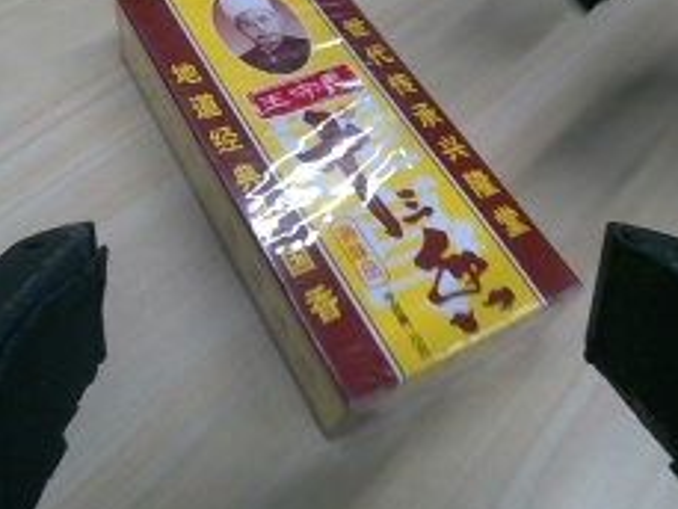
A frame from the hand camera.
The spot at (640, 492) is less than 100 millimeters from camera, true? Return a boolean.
False
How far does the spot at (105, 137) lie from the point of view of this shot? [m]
Its depth is about 0.163 meters.
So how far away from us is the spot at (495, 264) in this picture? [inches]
That's 5.4 inches.
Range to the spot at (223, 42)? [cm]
It's about 15.4 centimeters away.
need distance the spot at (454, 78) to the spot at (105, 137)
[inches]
My estimate is 4.2 inches.
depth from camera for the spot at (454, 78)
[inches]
It's about 7.8 inches away.
